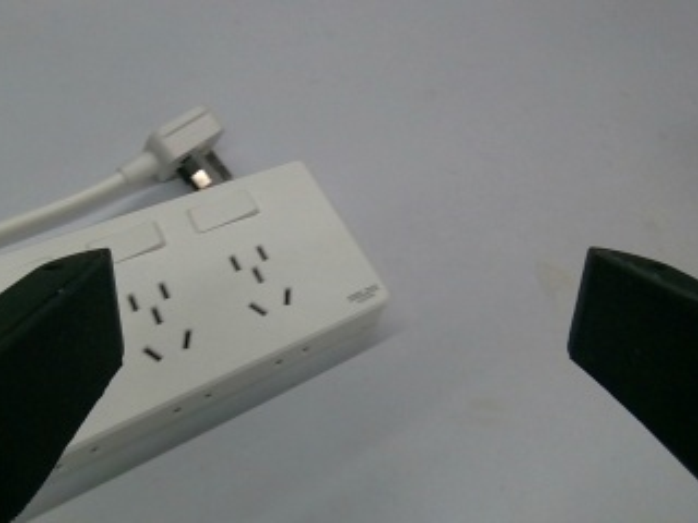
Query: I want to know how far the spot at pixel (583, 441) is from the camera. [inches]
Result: ~8.5 inches
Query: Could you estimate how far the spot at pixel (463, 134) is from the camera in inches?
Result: ~11.8 inches
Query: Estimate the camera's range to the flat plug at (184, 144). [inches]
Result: ~8.4 inches
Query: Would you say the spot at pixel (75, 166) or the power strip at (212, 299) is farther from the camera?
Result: the spot at pixel (75, 166)
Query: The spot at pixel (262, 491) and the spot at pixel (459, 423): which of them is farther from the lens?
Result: the spot at pixel (459, 423)
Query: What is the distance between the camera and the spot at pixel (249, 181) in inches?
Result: ~8.6 inches
